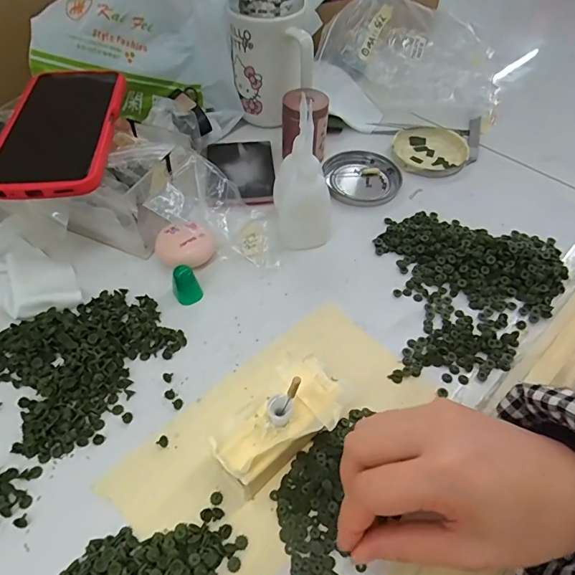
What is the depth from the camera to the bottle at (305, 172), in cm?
34.6
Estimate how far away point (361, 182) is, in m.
0.434
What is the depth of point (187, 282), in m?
0.326
